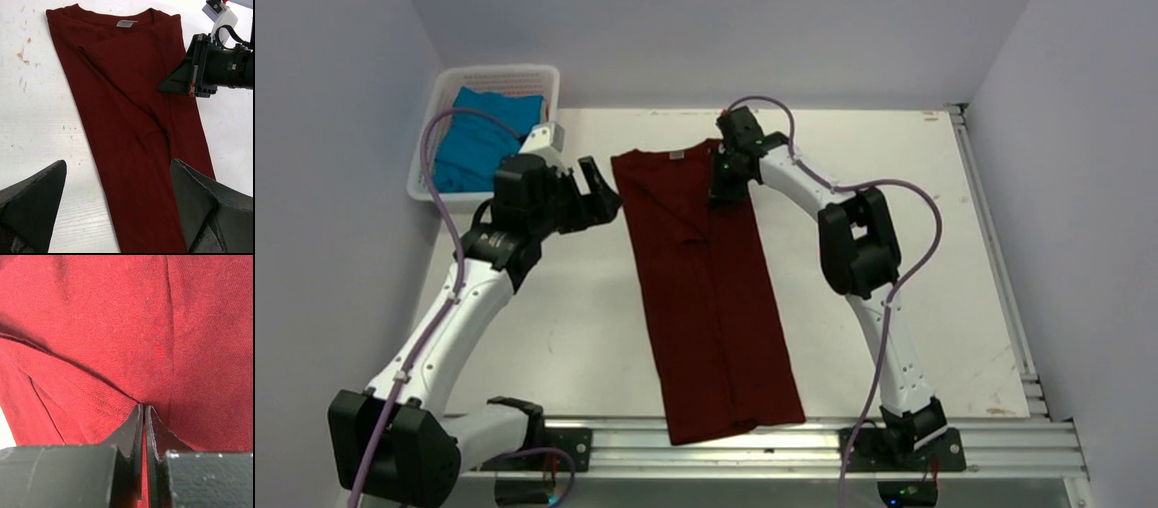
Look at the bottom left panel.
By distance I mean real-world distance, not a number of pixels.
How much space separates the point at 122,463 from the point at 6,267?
167 millimetres

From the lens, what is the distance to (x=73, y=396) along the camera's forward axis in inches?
6.48

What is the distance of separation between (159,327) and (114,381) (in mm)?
50

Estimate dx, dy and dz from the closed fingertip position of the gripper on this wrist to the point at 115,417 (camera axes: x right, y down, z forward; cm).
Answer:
(-2.1, 0.6, 0.5)

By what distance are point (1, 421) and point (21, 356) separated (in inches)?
4.98

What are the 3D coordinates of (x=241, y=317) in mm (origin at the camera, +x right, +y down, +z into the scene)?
(55, -30, 94)

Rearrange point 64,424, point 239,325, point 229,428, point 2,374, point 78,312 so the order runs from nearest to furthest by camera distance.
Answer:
point 239,325
point 229,428
point 78,312
point 64,424
point 2,374

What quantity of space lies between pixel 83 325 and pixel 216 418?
10.3cm

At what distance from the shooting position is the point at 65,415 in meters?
0.19

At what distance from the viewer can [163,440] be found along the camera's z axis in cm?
8.2

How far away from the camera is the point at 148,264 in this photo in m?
0.11

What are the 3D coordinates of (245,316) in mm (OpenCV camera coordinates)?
(56, -31, 93)

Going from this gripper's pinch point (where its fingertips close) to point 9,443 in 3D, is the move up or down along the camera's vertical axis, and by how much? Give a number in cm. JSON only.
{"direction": "down", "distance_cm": 5.9}

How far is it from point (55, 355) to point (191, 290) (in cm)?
11.0

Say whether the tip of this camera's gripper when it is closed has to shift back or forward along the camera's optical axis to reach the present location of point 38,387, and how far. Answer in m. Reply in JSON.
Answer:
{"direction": "forward", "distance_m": 0.041}

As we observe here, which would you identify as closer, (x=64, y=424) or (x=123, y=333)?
(x=123, y=333)

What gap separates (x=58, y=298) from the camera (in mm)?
143

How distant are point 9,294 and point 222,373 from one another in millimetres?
158

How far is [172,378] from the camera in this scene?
123mm

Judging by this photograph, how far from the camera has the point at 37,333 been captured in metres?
0.17

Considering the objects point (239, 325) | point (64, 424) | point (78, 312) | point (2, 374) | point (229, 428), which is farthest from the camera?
point (2, 374)

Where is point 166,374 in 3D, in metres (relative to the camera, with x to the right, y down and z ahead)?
(0.024, -0.004, 0.124)

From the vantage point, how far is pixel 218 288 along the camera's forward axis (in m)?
0.09

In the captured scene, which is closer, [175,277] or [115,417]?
[175,277]

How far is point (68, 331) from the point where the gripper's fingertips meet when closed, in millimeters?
77

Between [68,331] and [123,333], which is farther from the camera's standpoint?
[68,331]

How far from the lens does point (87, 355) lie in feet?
0.49
